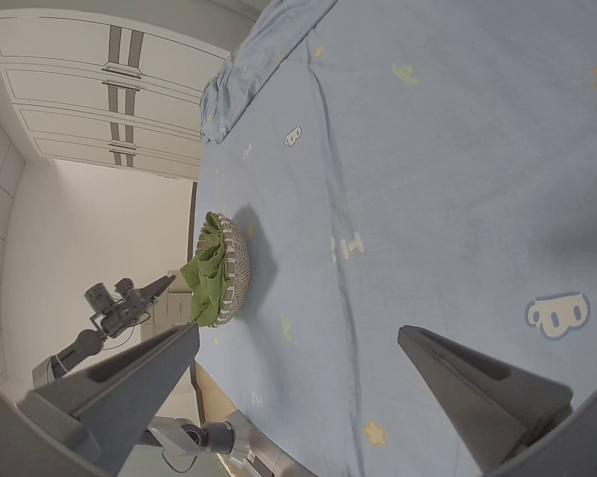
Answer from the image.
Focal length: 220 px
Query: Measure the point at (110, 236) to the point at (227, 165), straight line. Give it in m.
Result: approx. 3.03 meters
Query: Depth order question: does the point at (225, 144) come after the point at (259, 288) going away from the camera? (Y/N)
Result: Y
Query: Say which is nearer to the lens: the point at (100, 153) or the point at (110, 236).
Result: the point at (100, 153)
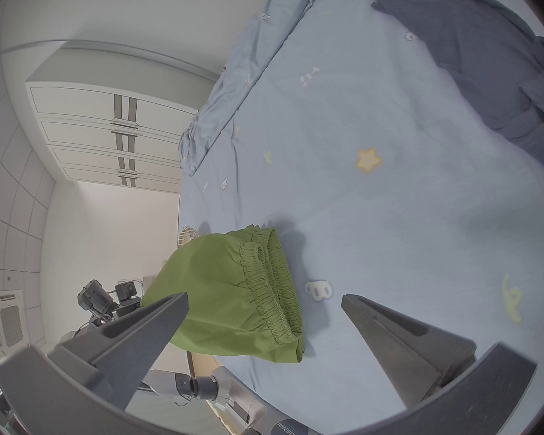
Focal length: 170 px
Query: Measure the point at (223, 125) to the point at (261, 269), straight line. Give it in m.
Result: approx. 0.63 meters
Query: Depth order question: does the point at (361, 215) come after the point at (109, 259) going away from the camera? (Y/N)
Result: N
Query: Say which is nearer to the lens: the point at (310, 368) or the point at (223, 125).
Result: the point at (310, 368)
